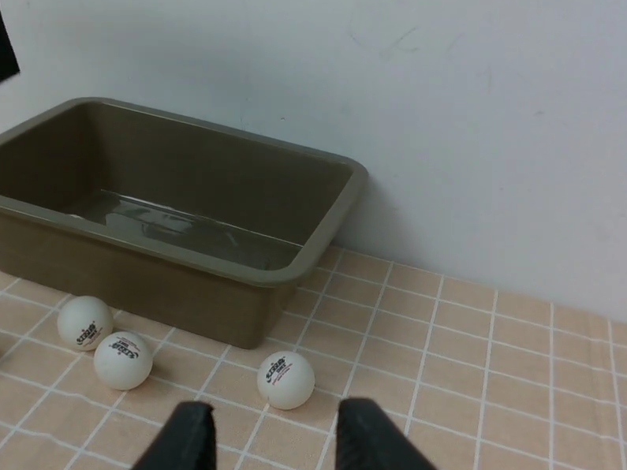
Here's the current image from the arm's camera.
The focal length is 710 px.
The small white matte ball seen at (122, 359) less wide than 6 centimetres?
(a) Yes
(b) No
(a) Yes

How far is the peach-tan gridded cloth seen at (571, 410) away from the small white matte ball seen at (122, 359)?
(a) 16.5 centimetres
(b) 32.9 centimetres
(b) 32.9 centimetres

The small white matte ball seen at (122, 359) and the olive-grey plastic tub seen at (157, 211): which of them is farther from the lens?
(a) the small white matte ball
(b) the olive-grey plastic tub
(b) the olive-grey plastic tub

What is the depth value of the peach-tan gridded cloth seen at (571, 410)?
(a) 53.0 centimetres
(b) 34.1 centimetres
(a) 53.0 centimetres

